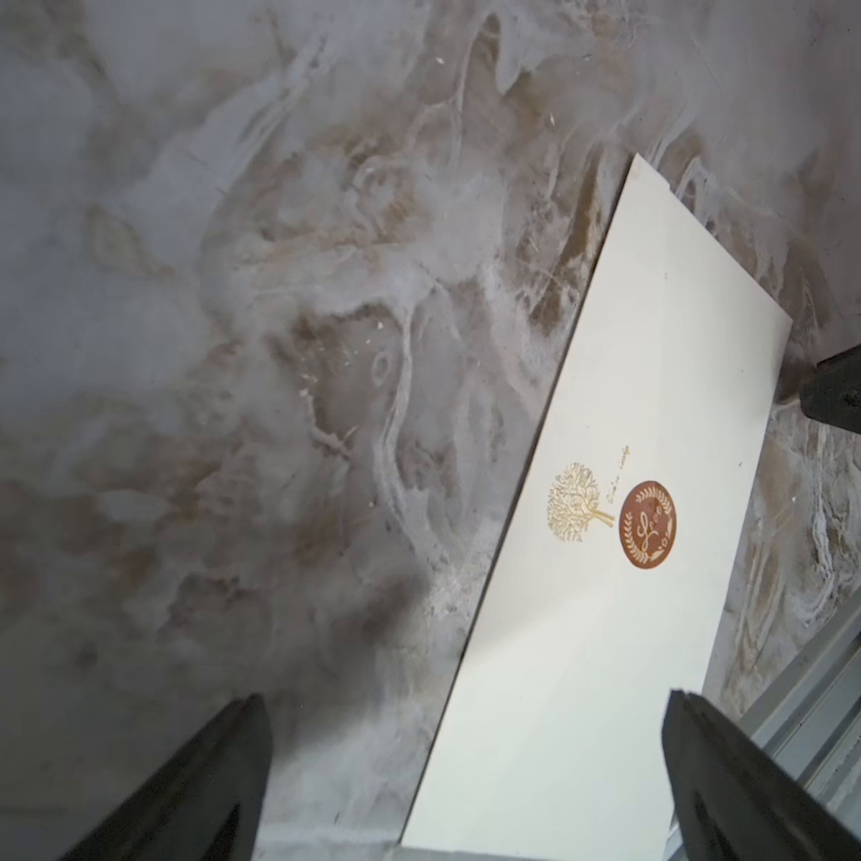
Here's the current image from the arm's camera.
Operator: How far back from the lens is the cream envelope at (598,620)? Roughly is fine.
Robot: 7 inches.
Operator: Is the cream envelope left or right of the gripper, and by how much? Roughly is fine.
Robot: Right by 2 inches.
